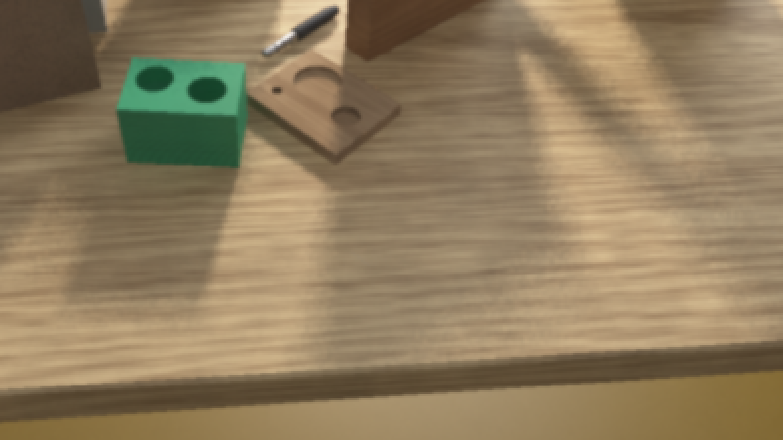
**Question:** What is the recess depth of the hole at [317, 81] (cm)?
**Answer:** 0.3

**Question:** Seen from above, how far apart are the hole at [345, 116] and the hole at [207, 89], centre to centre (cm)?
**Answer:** 7.9

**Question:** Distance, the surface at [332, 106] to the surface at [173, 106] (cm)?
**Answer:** 9.9

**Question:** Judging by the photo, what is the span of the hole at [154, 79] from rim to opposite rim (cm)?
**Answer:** 2.2

